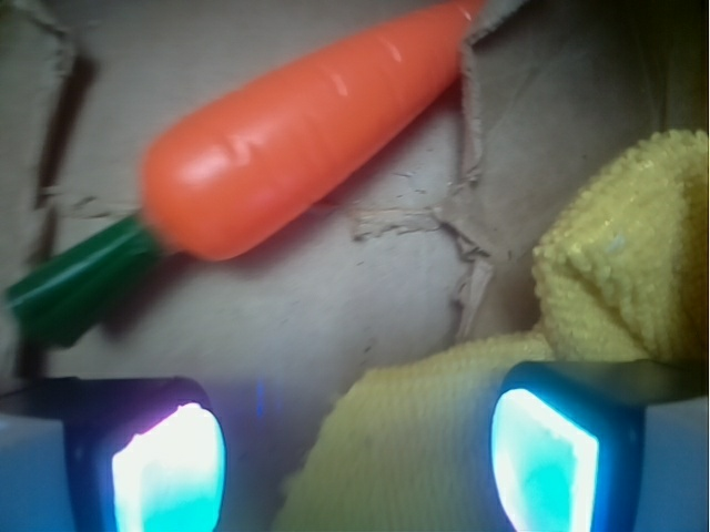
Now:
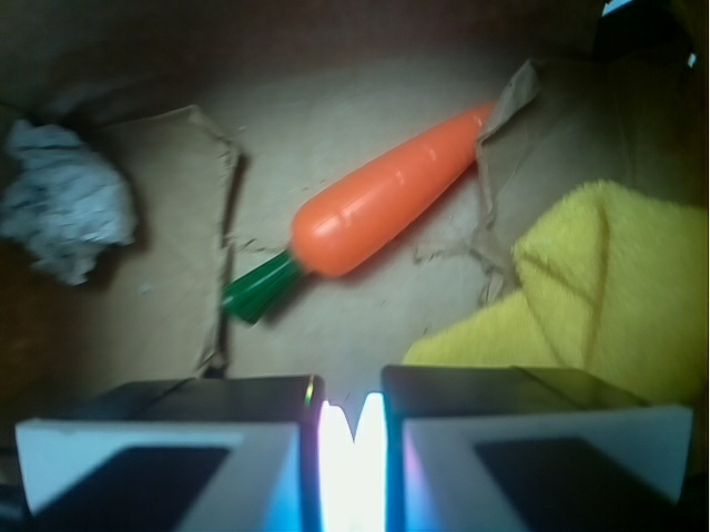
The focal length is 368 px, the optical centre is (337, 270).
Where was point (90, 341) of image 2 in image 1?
out of view
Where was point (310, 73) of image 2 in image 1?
out of view
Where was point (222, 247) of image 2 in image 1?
[35, 209]
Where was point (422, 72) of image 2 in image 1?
out of view
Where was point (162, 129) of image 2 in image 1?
out of view
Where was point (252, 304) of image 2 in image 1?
[62, 308]
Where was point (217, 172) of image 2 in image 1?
[41, 86]
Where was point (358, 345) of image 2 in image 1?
[263, 374]
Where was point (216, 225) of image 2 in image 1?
[29, 171]
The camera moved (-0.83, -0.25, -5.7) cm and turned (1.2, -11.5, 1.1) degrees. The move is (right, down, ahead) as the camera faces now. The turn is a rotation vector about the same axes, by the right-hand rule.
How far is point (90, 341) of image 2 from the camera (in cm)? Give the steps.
Match in image 1: out of view, so can't triangulate
Depth by eye ≈ 16.8 cm
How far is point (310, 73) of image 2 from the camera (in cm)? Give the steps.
Match in image 1: out of view, so can't triangulate
Depth by eye ≈ 15.7 cm
